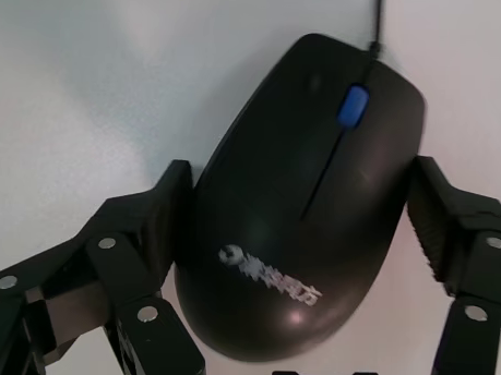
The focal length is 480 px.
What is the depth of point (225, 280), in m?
0.128
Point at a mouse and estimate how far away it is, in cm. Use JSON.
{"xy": [300, 194], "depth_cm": 13.0}
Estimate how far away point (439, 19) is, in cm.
16.8
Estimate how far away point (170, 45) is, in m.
0.162
